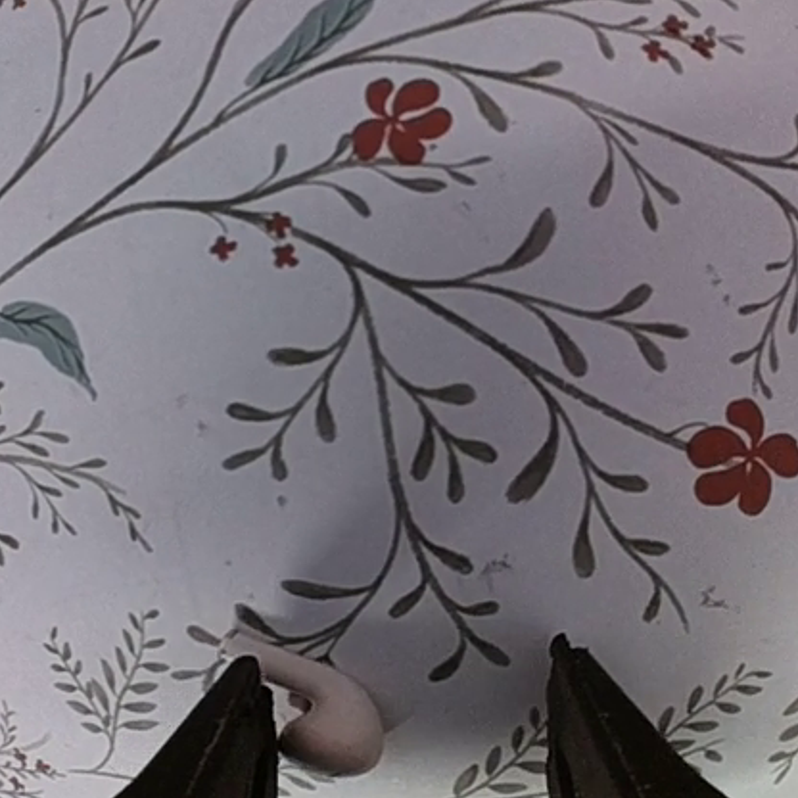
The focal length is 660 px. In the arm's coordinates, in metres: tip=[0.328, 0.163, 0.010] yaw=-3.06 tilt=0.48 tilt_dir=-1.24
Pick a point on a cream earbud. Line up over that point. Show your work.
Cream earbud: at (332, 737)
Spot straight below the gripper: (412, 672)
Offset right in the image ≈ -0.013 m
Offset up in the image ≈ -0.011 m
Image right, in the arm's axes = (cos(yaw), sin(yaw)) = (cos(-3.06), sin(-3.06)) = (-0.997, -0.082)
Image up, in the arm's axes = (-sin(yaw), cos(yaw)) = (0.082, -0.997)
Move = offset right * image right + offset up * image up = -0.013 * (-0.997, -0.082) + (-0.011) * (0.082, -0.997) = (0.012, 0.012) m
Goal = tip + move = (0.328, 0.163) + (0.012, 0.012) = (0.340, 0.175) m
Length of the move = sqrt(0.012^2 + 0.012^2) = 0.017 m
Lined up already (within 0.02 m)? 0.017 < 0.02, so yes
